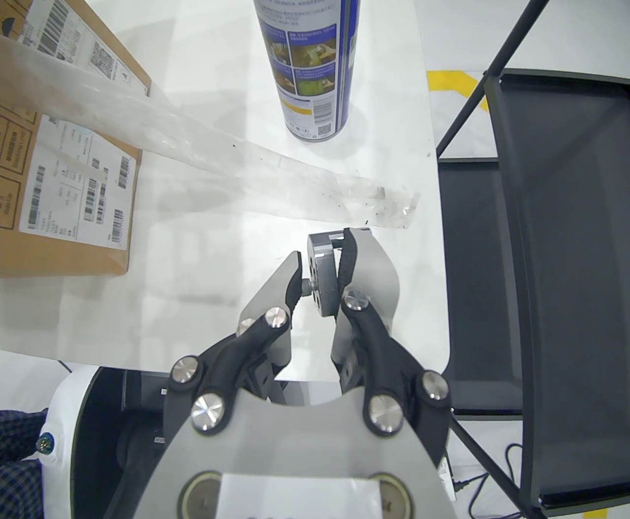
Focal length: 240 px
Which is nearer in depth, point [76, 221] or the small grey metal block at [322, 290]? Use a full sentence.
Of point [76, 221] and the small grey metal block at [322, 290], the shallower in depth is the small grey metal block at [322, 290].
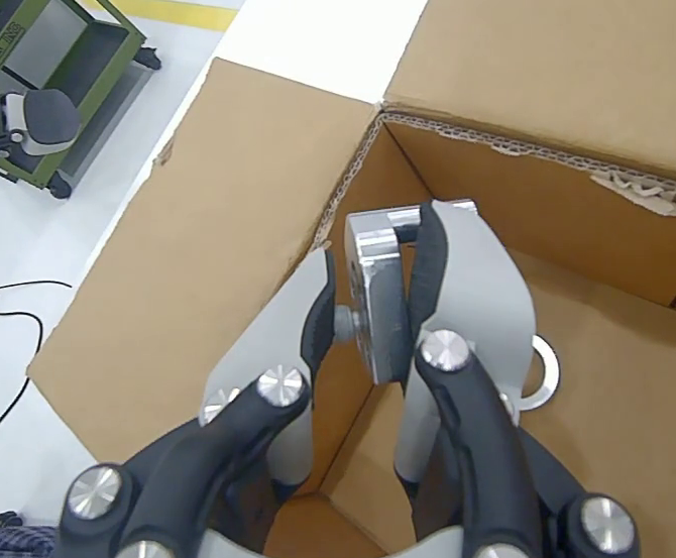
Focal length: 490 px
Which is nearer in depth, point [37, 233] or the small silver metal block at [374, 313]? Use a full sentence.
Of point [37, 233] and the small silver metal block at [374, 313], the shallower in depth is the small silver metal block at [374, 313].
